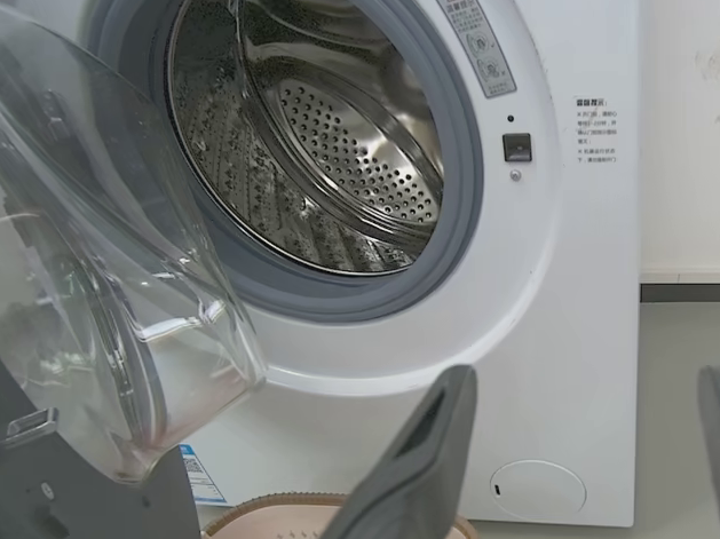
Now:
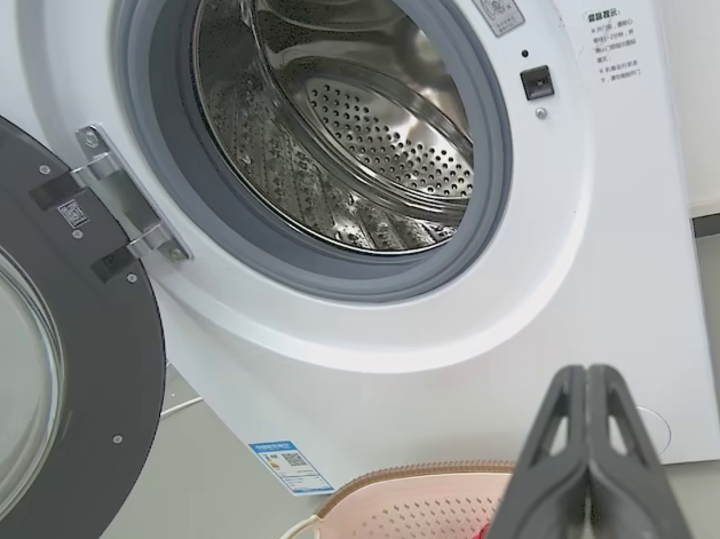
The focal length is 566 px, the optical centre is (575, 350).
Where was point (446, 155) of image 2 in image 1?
[411, 180]
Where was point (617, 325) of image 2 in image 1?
[554, 384]
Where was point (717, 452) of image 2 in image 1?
[627, 520]
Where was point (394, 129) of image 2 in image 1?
[361, 144]
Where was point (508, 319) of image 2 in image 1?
[447, 360]
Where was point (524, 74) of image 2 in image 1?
[506, 137]
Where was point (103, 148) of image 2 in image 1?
[51, 112]
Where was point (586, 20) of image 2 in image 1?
[574, 103]
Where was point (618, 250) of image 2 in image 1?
[567, 314]
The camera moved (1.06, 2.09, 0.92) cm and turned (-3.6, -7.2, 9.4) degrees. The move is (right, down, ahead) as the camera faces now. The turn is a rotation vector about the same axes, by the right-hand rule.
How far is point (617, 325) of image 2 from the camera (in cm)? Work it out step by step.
Same point in image 1: (554, 384)
Lens distortion: small
With the camera's turn undone = (554, 384) rotated by (3.6, 7.2, -9.4) degrees = (628, 346)
Parallax in y = 346 - 325 = 21 px
Pixels from centre = 346 - 350 = -4 px
Depth = (focal length × move down - pixels from centre × move ahead) / parallax = (566 × 2.09 - (-4) × 0.92) / 21 = (1182.94 - (-3.68)) / 21 = 1186.62 / 21 = 56.5 cm
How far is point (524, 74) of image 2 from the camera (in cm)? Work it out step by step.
Same point in image 1: (506, 137)
Lens distortion: small
With the camera's turn undone = (506, 137) rotated by (3.6, 7.2, -9.4) degrees = (539, 107)
Parallax in y = 107 - 74 = 33 px
Pixels from centre = 107 - 350 = -243 px
Depth = (focal length × move down - pixels from centre × move ahead) / parallax = (566 × 2.09 - (-243) × 0.92) / 33 = (1182.94 - (-223.56)) / 33 = 1406.5 / 33 = 42.6 cm
